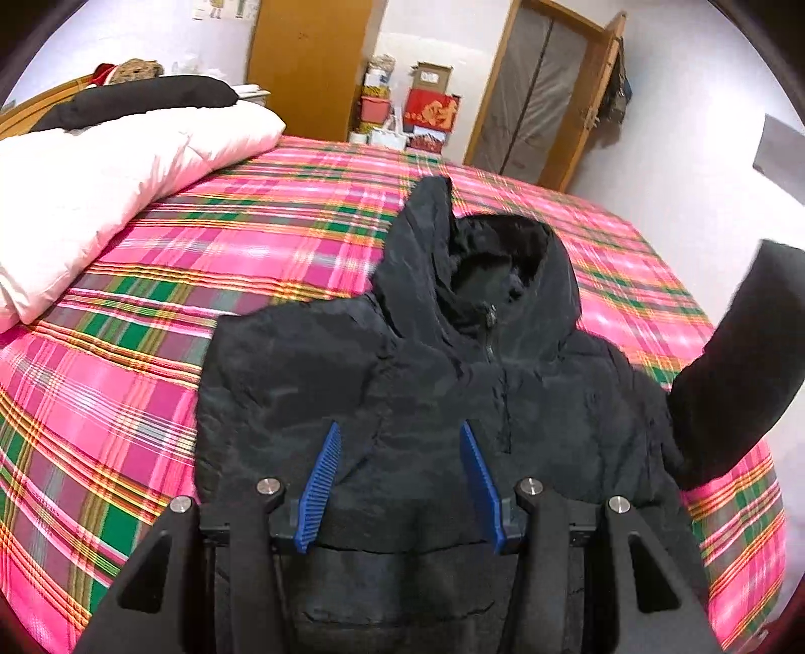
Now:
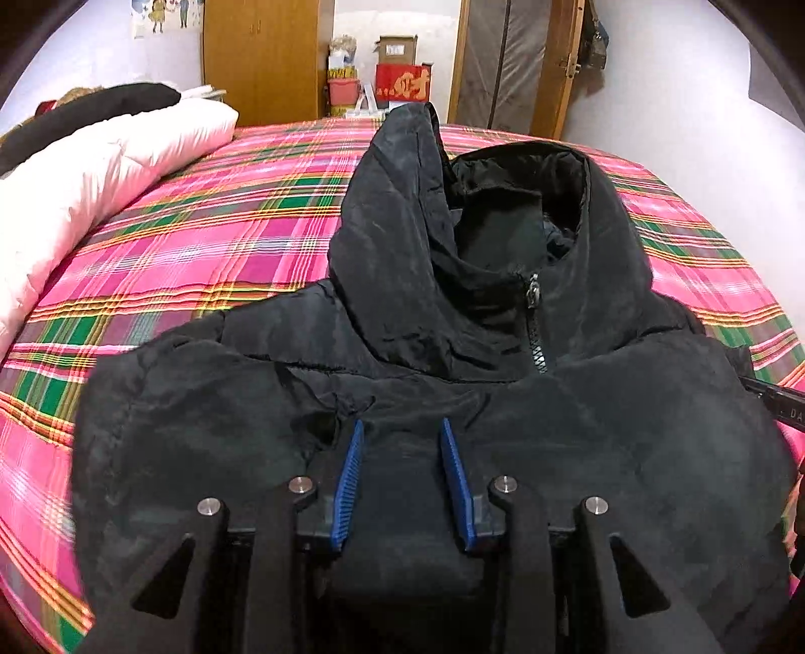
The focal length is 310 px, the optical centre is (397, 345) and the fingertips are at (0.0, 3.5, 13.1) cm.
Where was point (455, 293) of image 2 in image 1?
[447, 311]
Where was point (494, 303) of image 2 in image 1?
[467, 319]
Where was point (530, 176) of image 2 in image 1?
[512, 238]
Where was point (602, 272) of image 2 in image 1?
[542, 311]
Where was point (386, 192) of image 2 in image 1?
[412, 243]
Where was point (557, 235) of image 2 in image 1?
[517, 284]
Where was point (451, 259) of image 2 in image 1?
[447, 291]
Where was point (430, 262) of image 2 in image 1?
[434, 291]
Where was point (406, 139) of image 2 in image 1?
[429, 208]
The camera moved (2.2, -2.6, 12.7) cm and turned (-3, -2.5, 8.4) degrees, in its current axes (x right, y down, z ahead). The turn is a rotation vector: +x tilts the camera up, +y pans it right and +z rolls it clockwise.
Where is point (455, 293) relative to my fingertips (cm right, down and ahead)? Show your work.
In image 1: (447, 311)
Lens distortion: small
Without the rotation = (447, 311) rotated by (3, 2.5, -8.4) degrees = (455, 286)
Parallax in y = 286 - 293 = -7 px, too small to triangulate
Estimated depth ≈ 16.6 cm
Right of the camera = (x - centre x) × depth / focal length = (455 - 397) × 16.6 / 310 = 3.1 cm
Down from the camera = (y - centre y) × depth / focal length = (293 - 345) × 16.6 / 310 = -2.8 cm
Offset = (right, down, depth) - fingertips = (3.1, -2.8, 16.6) - (0.0, 3.5, 13.1) = (3.1, -6.3, 3.5) cm
Would the fingertips close on that exact spot? no
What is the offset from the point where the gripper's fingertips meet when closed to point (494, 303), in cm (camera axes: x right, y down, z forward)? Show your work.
In image 1: (467, 319)
Lens distortion: too large to triangulate
Estimated depth ≈ 16.3 cm
Right of the camera ≈ 5.3 cm
Down from the camera ≈ -2.3 cm
Offset = (right, down, depth) - fingertips = (5.3, -2.3, 16.3) - (0.0, 3.5, 13.1) = (5.3, -5.8, 3.2) cm
Would the fingertips close on that exact spot? no
